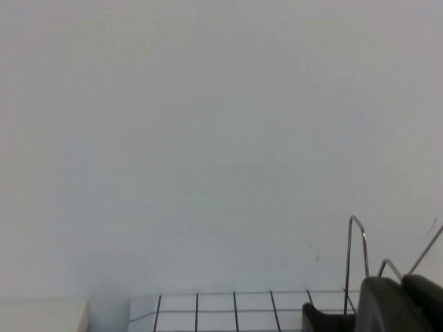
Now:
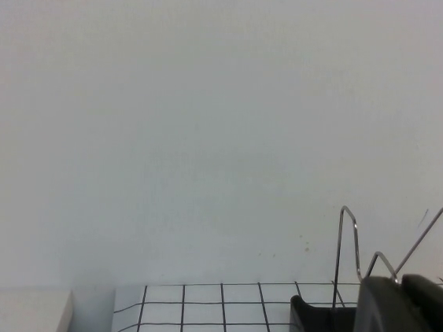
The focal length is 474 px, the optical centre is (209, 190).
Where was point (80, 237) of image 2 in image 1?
[97, 248]
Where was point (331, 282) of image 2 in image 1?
[342, 290]
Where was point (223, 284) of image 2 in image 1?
[235, 293]
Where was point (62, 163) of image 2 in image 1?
[79, 176]
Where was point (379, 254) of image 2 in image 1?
[387, 261]
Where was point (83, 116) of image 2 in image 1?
[99, 132]
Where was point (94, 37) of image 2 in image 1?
[109, 56]
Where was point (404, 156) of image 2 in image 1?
[411, 166]
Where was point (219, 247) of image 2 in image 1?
[231, 256]
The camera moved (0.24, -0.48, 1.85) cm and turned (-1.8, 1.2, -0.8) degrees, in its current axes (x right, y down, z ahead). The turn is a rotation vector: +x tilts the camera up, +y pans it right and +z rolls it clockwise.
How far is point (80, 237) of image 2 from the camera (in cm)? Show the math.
Match in image 1: (97, 248)
Lens distortion: small
Without the rotation = (97, 248) rotated by (1.8, -1.2, 0.8) degrees = (86, 232)
Parallax in x = 86 − 80 = 6 px, too small to triangulate
Depth by eye ≈ 58.9 cm
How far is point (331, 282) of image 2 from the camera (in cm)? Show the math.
Match in image 1: (342, 290)
Lens distortion: small
Without the rotation = (342, 290) rotated by (1.8, -1.2, 0.8) degrees = (329, 276)
Parallax in y = 276 − 282 = -6 px, too small to triangulate
Depth by eye ≈ 63.4 cm
